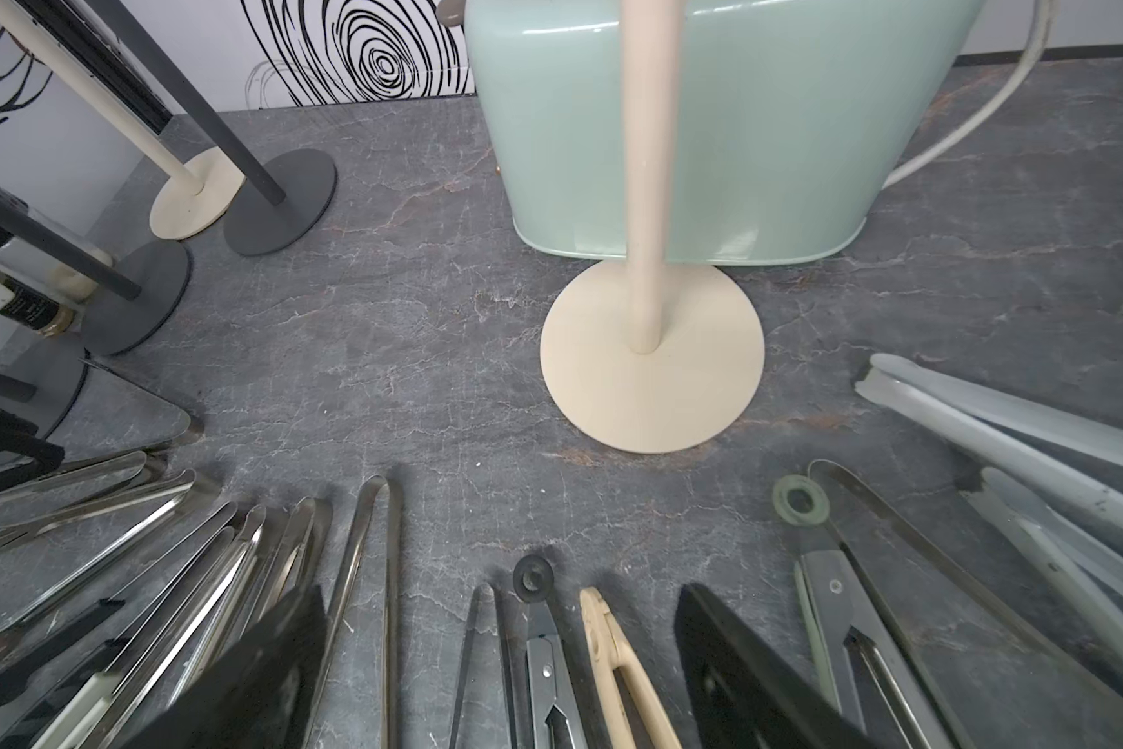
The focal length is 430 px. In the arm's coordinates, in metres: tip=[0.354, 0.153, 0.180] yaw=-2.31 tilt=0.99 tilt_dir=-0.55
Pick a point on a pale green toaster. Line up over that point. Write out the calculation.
Pale green toaster: pixel (817, 59)
Spot straight below the gripper: (581, 613)
Error right in the picture ≈ 0.125 m
Error up in the picture ≈ 0.183 m
Picture right, in the arm's axes = (cos(yaw), sin(yaw)) = (cos(-2.31), sin(-2.31)) = (-0.674, -0.739)
Picture up, in the arm's axes = (-sin(yaw), cos(yaw)) = (0.739, -0.674)
Move = error right × picture right + error up × picture up = 0.125 × (-0.674, -0.739) + 0.183 × (0.739, -0.674) = (0.051, -0.216) m
Target = tip + move = (0.354, 0.153) + (0.051, -0.216) = (0.405, -0.063) m
Length of the move = √(0.051² + (-0.216)²) = 0.222 m
Lined up before moving (within 0.02 m)? 0.222 ≥ 0.02, so no
